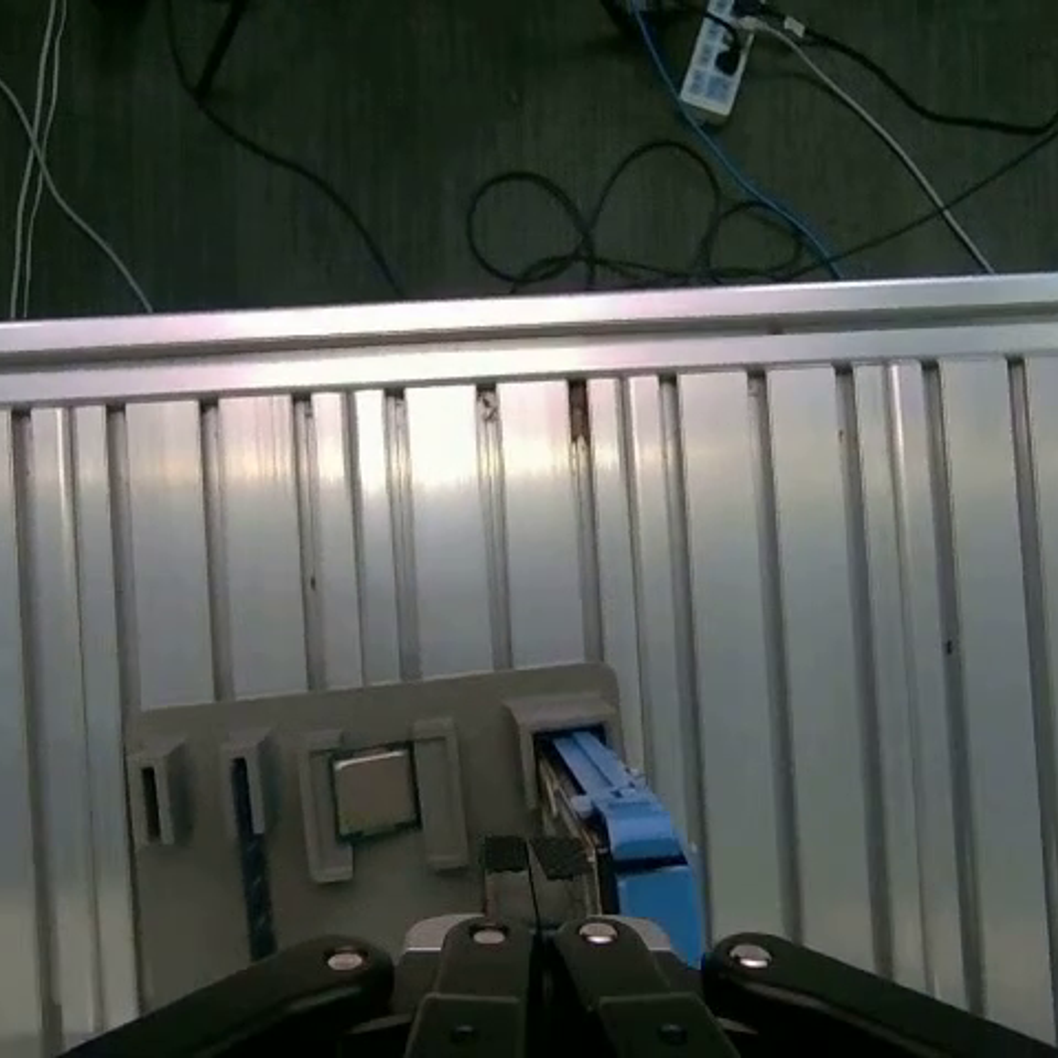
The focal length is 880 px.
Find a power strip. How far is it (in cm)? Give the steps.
Location: (708, 87)
Edges: (692, 52), (743, 67)
Apparent size = sqrt((743 - 692)**2 + (67 - 52)**2) = 53 px
Actual size ~ 7.5 cm
Distance from the camera = focal length * actual size / apparent size = 880 * 7.5 / 53 = 124.5 cm
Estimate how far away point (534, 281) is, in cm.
121.6
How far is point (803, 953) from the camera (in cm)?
11.1
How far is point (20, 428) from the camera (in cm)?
37.6
